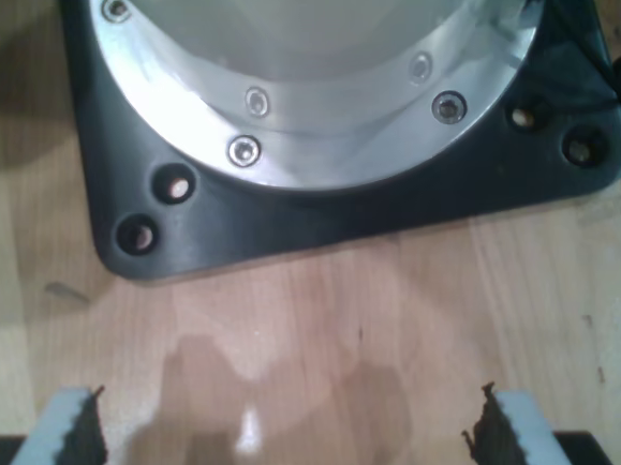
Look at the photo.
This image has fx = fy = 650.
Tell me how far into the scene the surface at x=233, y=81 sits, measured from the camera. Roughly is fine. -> Relative to the camera, the surface at x=233, y=81 sits at a depth of 152 mm.
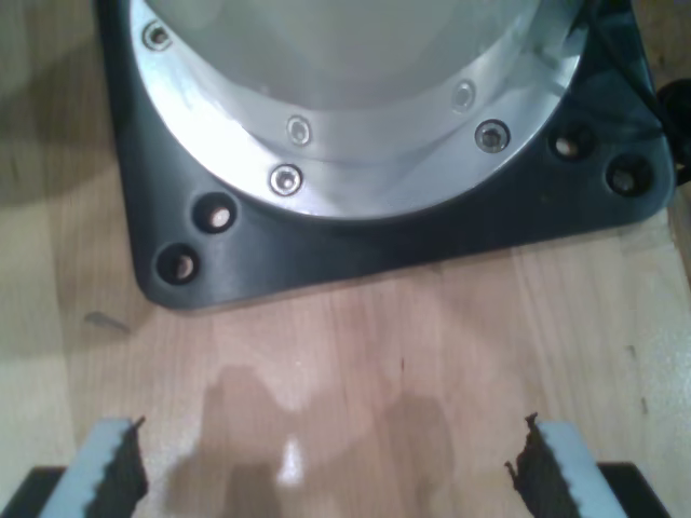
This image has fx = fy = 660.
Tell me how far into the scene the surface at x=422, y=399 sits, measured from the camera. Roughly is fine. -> Relative to the camera, the surface at x=422, y=399 sits at a depth of 174 mm.
